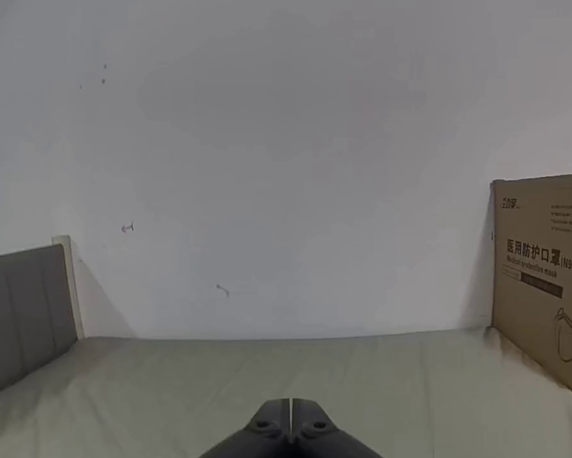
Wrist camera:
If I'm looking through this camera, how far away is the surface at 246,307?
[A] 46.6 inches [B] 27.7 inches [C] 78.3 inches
[A]
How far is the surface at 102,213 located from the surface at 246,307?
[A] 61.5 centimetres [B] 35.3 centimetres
[A]
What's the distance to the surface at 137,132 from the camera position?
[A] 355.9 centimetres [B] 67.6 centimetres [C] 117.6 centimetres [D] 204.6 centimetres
[C]
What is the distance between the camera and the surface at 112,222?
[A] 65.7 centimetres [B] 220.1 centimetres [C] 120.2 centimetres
[C]
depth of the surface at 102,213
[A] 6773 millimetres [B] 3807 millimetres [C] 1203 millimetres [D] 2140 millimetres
[C]
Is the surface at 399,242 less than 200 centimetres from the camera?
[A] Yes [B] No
[A]
